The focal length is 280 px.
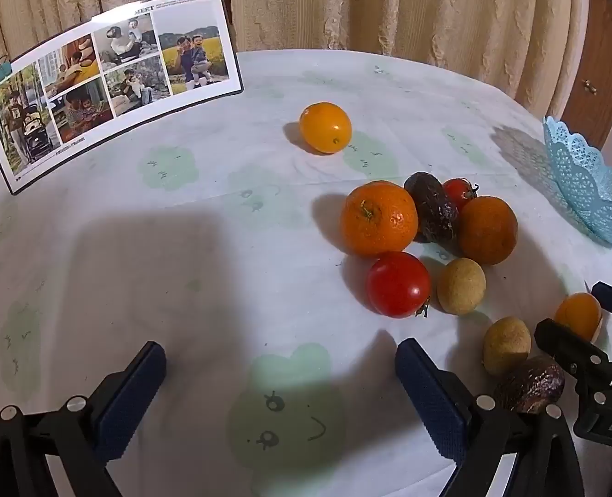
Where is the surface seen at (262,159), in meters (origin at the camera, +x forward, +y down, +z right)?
(0.196, -0.065, -0.031)

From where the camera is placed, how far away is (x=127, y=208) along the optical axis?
0.161m

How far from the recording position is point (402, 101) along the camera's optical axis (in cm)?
29.7

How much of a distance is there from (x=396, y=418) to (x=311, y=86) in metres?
0.335

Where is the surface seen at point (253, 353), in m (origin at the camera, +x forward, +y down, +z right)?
(0.110, 0.043, -0.021)

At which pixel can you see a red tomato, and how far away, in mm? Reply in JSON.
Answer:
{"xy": [398, 283], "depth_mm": 112}

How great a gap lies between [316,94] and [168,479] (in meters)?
0.346

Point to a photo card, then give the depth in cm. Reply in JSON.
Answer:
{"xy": [108, 79], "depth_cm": 19.7}

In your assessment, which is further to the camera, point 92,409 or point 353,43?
point 353,43

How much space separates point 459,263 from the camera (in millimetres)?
124

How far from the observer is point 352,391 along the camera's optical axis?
102 mm

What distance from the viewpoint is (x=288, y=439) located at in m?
0.088

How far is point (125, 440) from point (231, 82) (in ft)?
1.096

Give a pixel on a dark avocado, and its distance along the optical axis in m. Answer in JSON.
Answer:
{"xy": [431, 208], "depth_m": 0.132}

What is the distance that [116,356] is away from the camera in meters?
0.100

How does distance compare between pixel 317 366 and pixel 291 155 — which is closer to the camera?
pixel 317 366

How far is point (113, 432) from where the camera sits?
0.176 ft

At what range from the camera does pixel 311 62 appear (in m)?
0.349

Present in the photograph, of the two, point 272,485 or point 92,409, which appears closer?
point 92,409

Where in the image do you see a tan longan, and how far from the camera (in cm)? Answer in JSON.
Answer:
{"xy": [461, 286], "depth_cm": 11.6}

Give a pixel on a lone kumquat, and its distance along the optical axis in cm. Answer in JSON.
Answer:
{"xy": [325, 127], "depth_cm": 18.8}

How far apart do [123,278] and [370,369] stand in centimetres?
13.0
